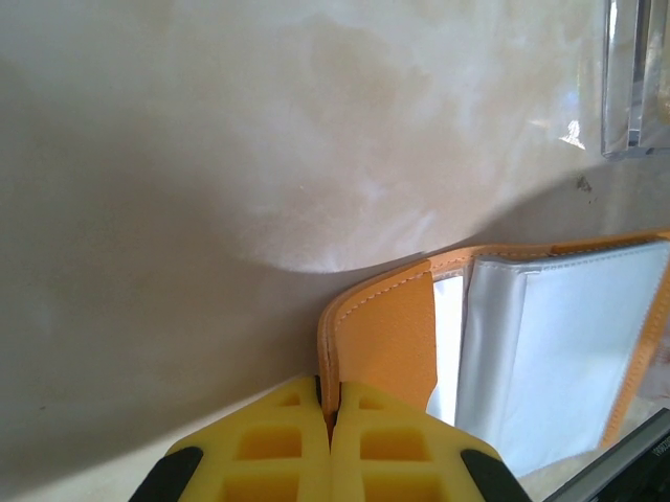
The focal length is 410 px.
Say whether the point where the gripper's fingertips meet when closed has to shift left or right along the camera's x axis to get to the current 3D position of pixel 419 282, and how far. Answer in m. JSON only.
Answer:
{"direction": "right", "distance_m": 0.024}

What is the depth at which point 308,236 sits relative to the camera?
0.302 ft

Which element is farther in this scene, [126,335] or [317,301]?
[317,301]

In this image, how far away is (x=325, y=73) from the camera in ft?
0.267

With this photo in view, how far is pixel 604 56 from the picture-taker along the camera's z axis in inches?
5.04

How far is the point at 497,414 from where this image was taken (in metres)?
0.133

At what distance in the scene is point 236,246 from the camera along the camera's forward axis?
0.275 feet

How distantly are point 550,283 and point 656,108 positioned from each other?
0.082 meters

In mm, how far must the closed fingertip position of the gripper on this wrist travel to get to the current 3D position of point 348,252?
36

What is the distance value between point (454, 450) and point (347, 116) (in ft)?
0.217

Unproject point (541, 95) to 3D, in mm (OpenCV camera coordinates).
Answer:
(62, -46, 118)

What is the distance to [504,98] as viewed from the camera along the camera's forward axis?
11.0 cm

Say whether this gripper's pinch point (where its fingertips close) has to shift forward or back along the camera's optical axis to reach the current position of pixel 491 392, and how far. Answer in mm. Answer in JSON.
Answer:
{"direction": "forward", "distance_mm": 35}

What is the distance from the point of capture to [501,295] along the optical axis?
117 mm

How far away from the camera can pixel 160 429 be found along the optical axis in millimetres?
89

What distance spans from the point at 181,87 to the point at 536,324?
4.50 inches

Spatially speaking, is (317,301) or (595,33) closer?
(317,301)

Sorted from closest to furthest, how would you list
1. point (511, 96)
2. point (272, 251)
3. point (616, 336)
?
point (272, 251) < point (511, 96) < point (616, 336)

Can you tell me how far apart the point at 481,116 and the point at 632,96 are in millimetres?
75

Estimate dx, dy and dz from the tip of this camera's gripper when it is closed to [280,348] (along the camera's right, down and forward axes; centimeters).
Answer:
(-1.2, -1.2, 0.5)

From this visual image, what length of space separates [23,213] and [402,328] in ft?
0.282

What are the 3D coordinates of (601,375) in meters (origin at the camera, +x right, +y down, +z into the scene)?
(0.100, 0.044, 0.148)

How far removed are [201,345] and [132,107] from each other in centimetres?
4.8

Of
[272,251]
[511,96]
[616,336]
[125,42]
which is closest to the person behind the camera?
[125,42]

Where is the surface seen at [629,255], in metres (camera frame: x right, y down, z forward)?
(0.093, 0.000, 0.126)

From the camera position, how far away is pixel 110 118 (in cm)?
6.5

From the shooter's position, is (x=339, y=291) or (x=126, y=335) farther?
(x=339, y=291)
